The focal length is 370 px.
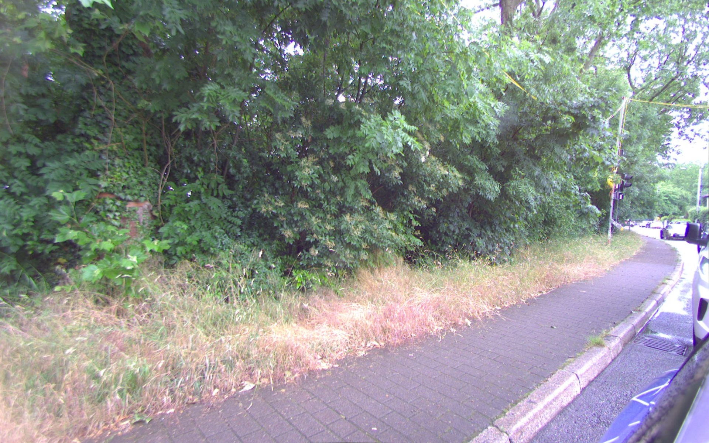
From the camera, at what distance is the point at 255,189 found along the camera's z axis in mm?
4783

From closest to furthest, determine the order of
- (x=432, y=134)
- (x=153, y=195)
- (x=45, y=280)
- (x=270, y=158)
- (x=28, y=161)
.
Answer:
(x=28, y=161) → (x=45, y=280) → (x=153, y=195) → (x=270, y=158) → (x=432, y=134)

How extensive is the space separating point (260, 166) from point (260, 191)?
1.04 feet

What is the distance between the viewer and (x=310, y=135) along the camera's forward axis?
457cm

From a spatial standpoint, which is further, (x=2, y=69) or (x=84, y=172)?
(x=84, y=172)

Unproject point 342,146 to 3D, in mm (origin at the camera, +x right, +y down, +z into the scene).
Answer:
(-84, -829, 4459)

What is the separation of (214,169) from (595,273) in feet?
29.5

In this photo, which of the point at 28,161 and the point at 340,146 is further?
the point at 340,146

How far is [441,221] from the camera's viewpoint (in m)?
8.57

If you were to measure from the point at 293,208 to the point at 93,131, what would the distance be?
7.34 ft

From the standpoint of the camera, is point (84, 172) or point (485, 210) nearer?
point (84, 172)

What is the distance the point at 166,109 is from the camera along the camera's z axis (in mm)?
3910

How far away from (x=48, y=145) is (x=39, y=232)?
35.0 inches

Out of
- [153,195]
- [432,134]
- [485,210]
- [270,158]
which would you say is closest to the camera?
[153,195]

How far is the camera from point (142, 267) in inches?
152

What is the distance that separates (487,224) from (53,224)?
819 centimetres

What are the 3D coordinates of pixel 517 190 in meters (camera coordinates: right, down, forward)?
(3.09, -0.48, 6.75)

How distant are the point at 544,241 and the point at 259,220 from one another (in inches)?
347

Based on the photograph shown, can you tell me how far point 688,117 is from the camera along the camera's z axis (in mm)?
20845

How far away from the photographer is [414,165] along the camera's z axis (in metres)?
6.02

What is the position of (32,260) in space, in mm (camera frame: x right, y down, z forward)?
(-3194, 418, 3694)

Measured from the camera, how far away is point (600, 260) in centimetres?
998

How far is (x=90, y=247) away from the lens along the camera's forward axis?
3.36 m
